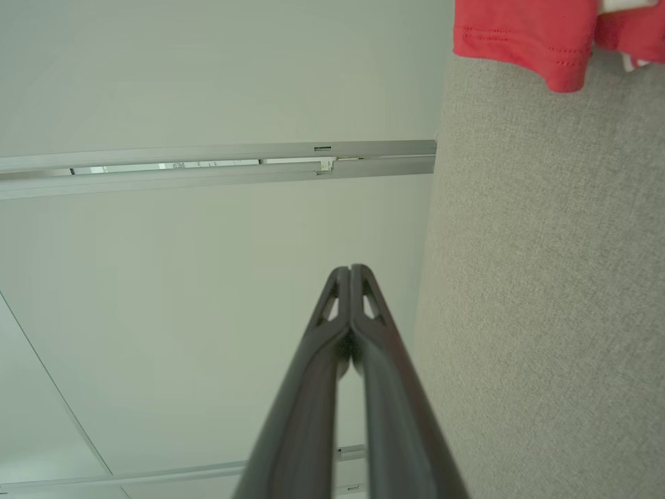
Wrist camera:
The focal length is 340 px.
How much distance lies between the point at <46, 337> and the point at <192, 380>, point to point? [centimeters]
33 cm
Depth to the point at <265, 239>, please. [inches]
28 in
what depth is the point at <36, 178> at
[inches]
24 in
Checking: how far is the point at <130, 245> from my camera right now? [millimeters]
673 mm
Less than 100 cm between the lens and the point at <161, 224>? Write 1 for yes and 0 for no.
1
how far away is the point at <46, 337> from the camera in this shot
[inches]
29 in
